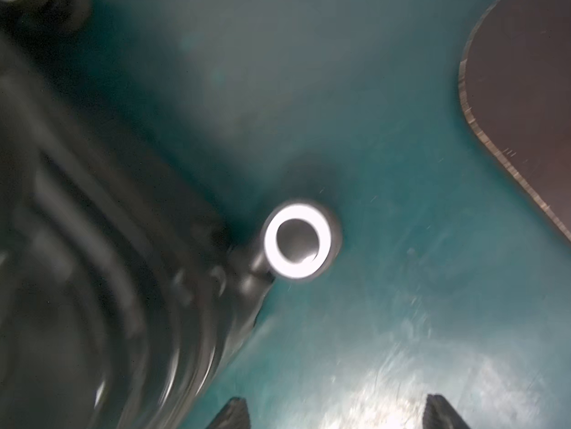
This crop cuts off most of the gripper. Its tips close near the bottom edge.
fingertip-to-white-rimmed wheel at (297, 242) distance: 6 inches
